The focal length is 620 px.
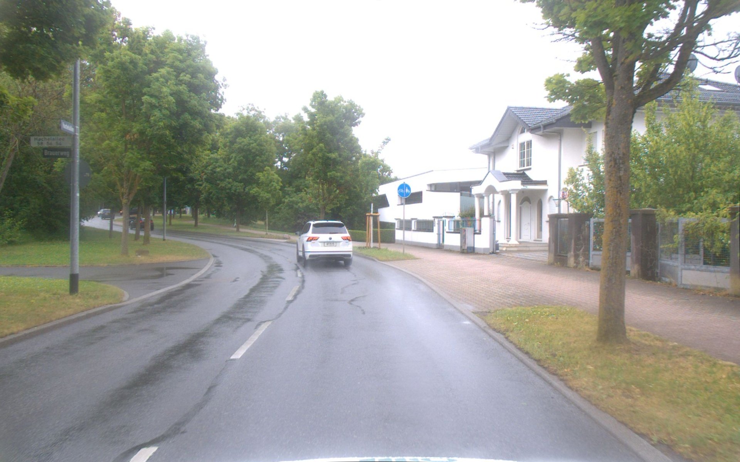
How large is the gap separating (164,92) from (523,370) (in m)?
19.8

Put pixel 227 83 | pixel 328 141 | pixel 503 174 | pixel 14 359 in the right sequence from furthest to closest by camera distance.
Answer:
pixel 328 141 → pixel 503 174 → pixel 227 83 → pixel 14 359

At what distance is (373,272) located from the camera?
1935 cm

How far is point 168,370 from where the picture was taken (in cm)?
661

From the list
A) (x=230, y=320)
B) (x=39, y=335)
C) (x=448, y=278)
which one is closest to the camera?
(x=39, y=335)

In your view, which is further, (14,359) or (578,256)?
(578,256)

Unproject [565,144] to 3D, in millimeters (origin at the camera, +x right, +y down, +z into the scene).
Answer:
(9591, -3984, 31405)

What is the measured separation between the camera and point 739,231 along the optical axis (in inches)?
445

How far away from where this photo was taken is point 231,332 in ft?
29.3

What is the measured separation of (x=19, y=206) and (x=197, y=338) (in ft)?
90.0

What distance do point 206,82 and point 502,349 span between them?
20052 mm

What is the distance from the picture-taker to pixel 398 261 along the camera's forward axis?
23.2m

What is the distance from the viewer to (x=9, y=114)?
493 inches

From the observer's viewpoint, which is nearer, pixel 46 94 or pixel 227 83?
pixel 227 83

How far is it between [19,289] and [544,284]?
11.3 meters

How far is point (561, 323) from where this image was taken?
893 centimetres

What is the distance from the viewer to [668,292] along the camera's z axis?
39.8 ft

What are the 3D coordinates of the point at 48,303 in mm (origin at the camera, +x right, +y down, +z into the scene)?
(-5854, 1298, 11126)

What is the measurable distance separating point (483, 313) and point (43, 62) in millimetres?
7993

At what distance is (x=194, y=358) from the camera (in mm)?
7194

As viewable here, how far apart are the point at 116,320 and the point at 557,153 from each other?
26171 millimetres

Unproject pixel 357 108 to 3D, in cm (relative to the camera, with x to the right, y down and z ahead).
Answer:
(-121, -746, 4093)

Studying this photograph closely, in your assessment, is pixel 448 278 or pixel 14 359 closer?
pixel 14 359
